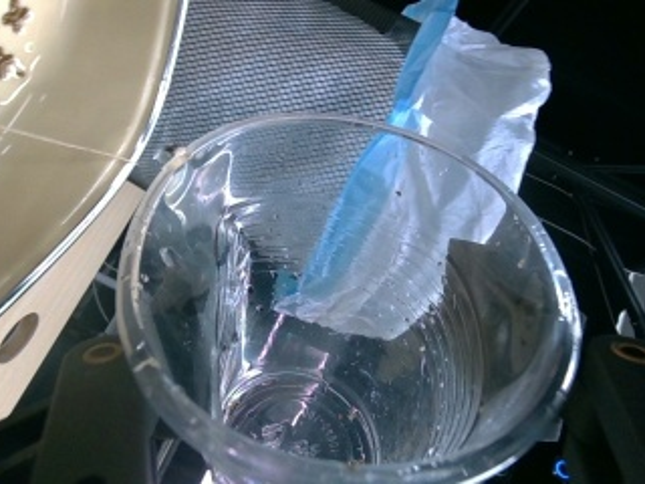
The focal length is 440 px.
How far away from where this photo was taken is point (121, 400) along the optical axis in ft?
0.19

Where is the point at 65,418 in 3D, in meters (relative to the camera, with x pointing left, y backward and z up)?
(0.033, -0.055, -0.023)

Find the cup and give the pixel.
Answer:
(349,333)

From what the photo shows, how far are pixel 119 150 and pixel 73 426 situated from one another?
0.09 meters

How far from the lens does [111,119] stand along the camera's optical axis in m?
0.12

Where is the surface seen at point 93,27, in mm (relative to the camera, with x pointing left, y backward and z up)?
(61, -114, 58)

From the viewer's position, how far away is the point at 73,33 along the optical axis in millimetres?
113

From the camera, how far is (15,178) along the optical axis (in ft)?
0.35

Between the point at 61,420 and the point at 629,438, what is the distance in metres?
0.07

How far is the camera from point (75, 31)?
0.370 ft

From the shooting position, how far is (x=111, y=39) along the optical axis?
0.12 m

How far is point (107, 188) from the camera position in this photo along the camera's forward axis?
0.12 metres

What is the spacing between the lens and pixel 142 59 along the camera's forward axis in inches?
4.68
